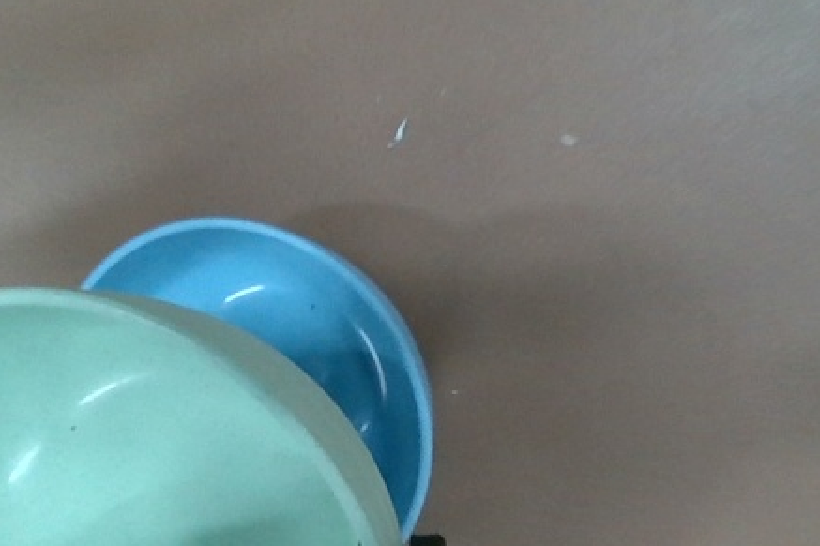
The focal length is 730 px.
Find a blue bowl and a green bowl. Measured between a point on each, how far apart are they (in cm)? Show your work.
Blue bowl: pixel (252, 274), depth ≈ 23.7 cm
Green bowl: pixel (94, 477), depth ≈ 17.9 cm
Gap across the image ≈ 5.8 cm
Depth gap = 23.7 − 17.9 = 5.8 cm
Straight-line distance = √(gap across the image² + depth gap²) = √(5.8² + 5.8²) = 8.2 cm
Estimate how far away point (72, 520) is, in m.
0.18
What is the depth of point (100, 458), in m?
0.18
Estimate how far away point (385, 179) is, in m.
0.25
